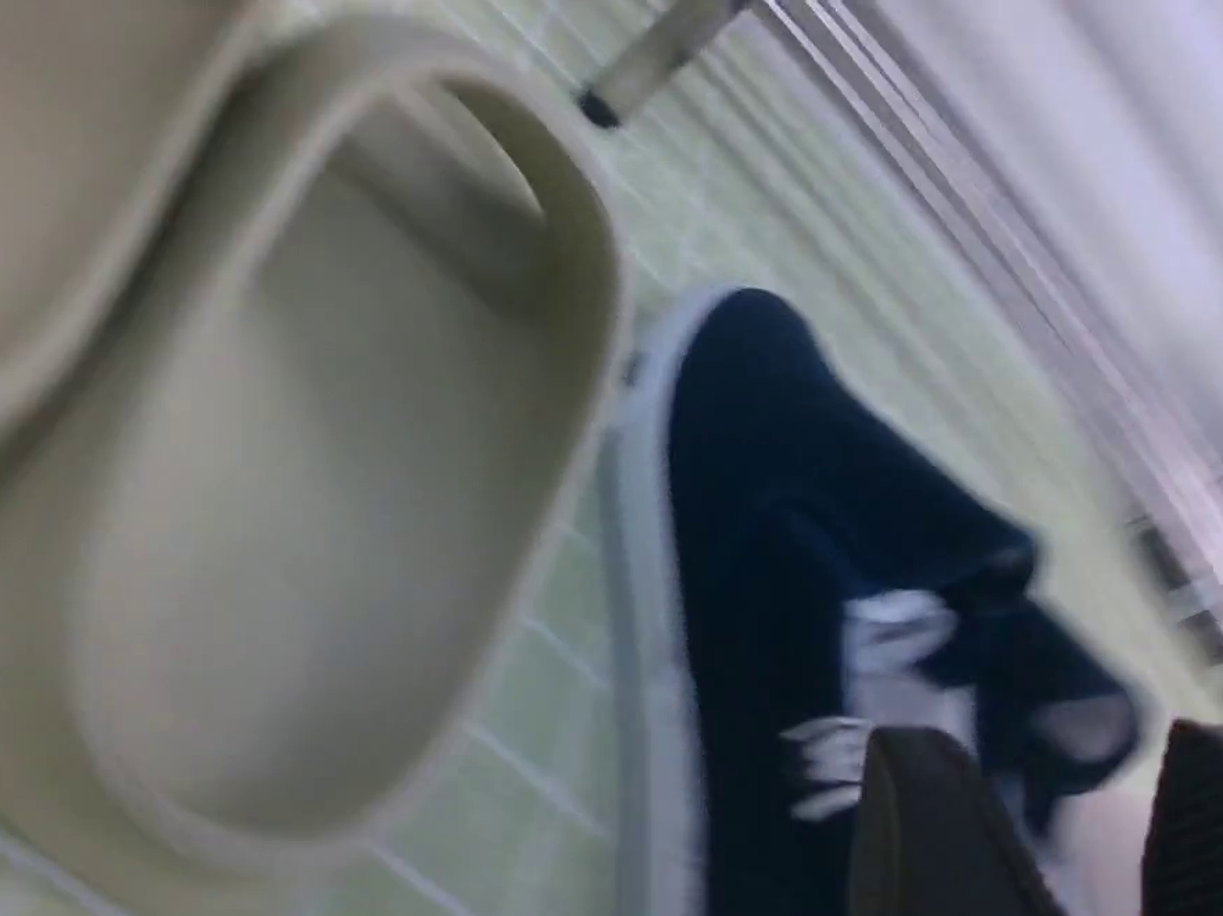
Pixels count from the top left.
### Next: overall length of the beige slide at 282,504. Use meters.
around 0.162 meters

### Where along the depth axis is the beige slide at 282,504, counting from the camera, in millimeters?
around 228 millimeters

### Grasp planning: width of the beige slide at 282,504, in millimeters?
around 87 millimeters

